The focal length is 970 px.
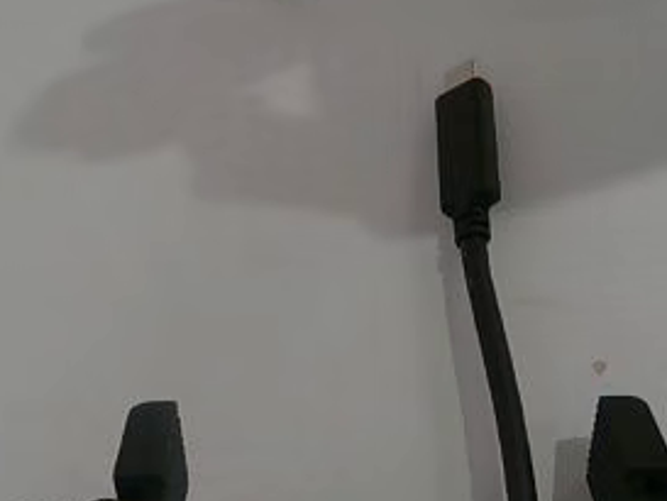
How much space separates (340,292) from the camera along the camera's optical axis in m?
0.201

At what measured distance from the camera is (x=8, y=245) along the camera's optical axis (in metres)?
0.214

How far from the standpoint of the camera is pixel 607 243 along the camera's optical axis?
198mm

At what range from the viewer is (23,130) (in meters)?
0.231

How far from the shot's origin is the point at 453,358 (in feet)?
0.626

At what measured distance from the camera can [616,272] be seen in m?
0.195

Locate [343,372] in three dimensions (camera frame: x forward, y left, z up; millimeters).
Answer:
(192, -2, -25)

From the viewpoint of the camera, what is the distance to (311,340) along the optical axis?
196 mm

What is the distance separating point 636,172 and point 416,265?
0.171ft

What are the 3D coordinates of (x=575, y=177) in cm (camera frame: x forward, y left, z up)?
(20.8, -5.2, 1.6)

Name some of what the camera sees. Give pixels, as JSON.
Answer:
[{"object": "data cable", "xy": [497, 372]}, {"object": "stiff plug", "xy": [467, 155]}]

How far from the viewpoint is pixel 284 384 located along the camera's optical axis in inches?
7.52
